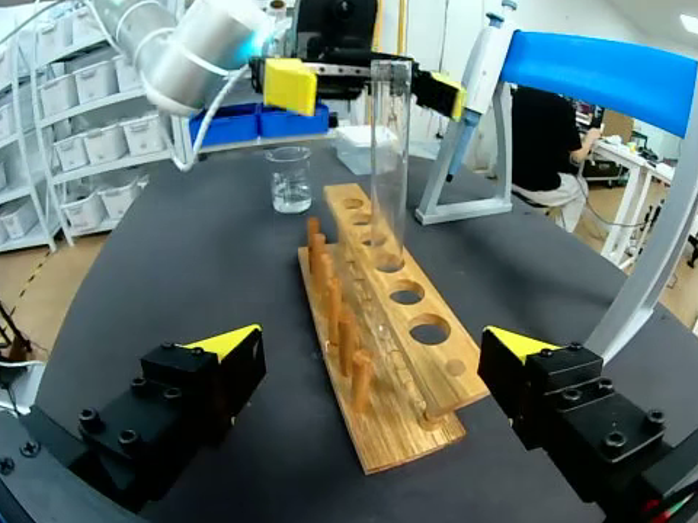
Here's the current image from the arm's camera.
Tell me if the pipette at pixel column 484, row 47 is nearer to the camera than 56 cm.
Yes.
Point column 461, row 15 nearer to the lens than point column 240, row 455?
No.
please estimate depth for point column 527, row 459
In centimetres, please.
15.1 cm.
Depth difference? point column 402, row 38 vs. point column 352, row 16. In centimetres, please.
139.8 cm.
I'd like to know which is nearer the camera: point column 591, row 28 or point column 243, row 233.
Point column 243, row 233.
